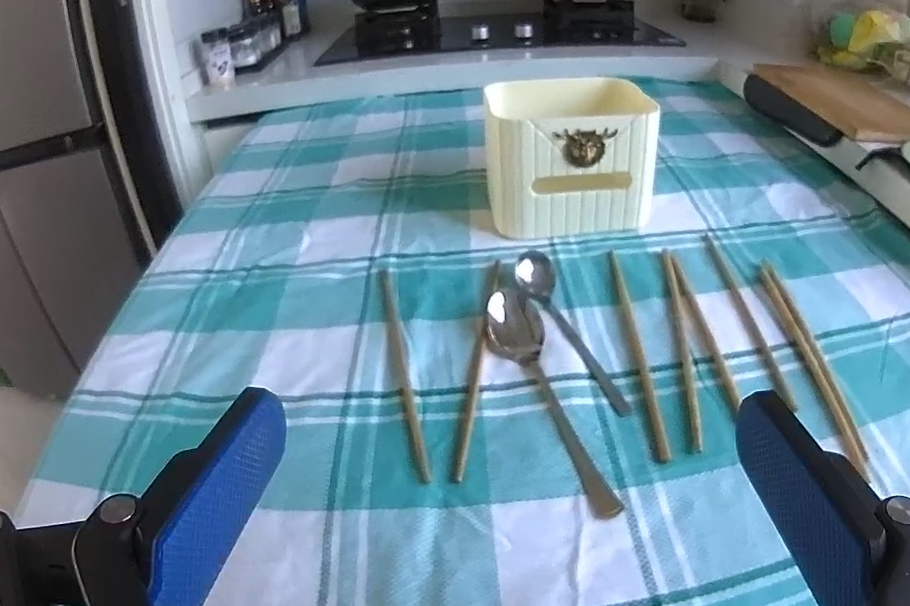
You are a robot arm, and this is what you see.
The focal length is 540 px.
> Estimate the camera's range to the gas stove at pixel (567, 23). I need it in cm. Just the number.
111.5
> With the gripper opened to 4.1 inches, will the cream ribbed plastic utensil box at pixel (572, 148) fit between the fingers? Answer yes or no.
no
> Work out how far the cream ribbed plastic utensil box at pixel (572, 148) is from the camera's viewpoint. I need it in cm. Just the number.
48.1
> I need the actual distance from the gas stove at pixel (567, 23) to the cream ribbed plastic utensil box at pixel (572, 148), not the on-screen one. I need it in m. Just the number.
0.750
